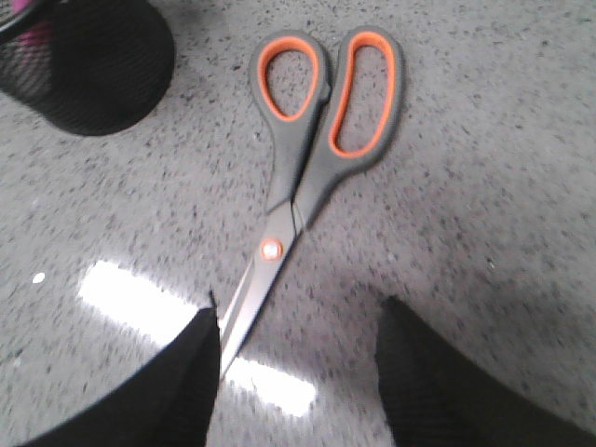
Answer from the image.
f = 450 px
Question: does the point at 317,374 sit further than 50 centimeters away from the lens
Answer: No

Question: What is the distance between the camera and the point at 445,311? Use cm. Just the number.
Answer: 20.7

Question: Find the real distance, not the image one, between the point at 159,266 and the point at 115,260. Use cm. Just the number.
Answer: 2.2

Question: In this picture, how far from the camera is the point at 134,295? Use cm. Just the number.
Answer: 21.7

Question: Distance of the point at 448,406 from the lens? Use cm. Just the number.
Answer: 7.0

